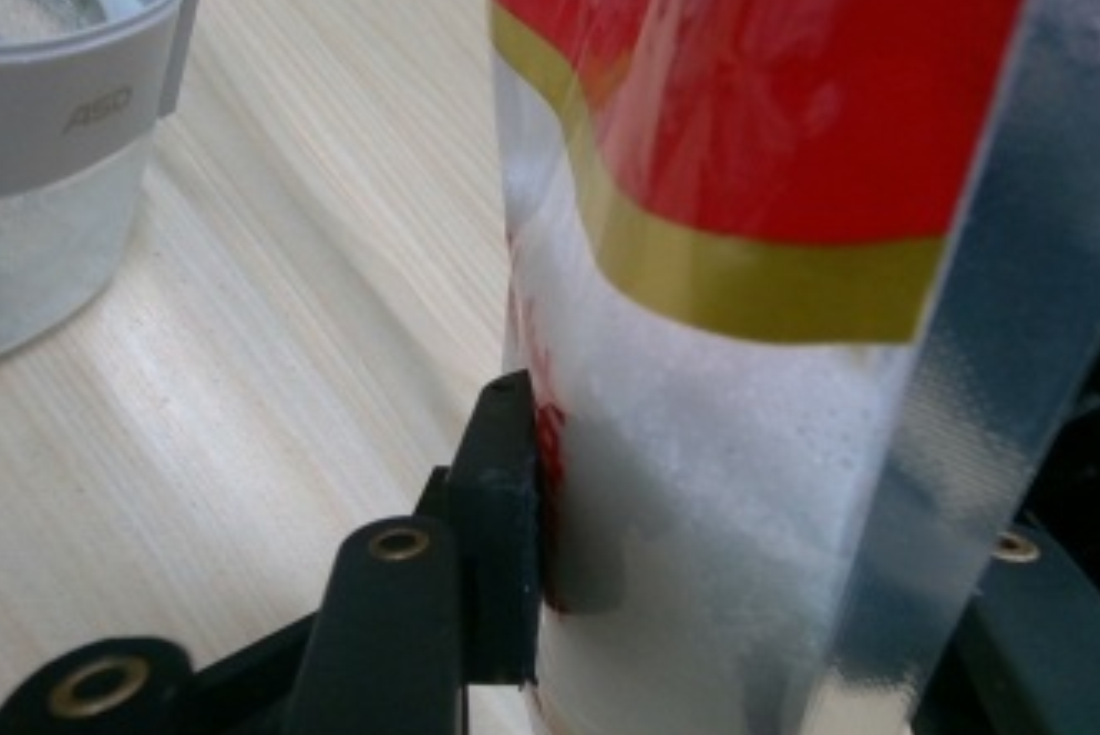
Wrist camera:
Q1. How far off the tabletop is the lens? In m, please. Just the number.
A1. 0.212

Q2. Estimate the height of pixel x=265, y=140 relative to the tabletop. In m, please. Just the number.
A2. 0.000

